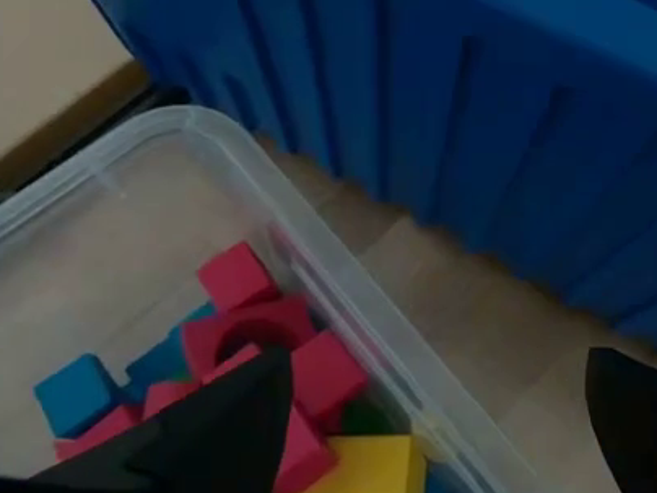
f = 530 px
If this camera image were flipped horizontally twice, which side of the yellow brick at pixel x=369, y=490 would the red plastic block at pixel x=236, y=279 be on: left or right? left
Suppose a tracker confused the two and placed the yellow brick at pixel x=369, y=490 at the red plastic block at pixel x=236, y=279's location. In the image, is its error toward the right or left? left
